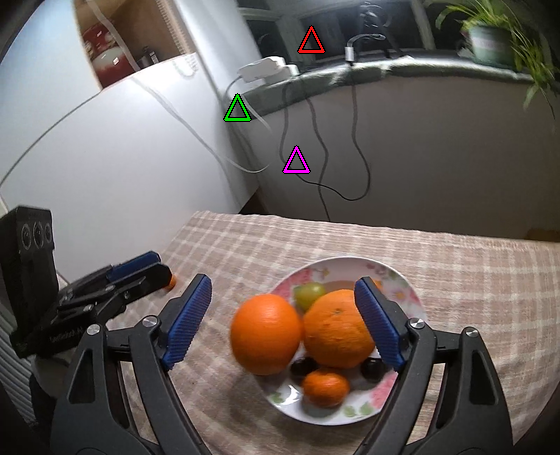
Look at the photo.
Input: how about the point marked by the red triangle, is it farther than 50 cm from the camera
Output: Yes
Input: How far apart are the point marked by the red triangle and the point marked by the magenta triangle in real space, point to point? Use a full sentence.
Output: The distance of the point marked by the red triangle from the point marked by the magenta triangle is about 94.7 cm.
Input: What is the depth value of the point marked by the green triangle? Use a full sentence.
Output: The point marked by the green triangle sits 55.1 cm from the camera.
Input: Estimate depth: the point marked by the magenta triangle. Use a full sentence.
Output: The point marked by the magenta triangle appears at a camera distance of 58.3 cm.
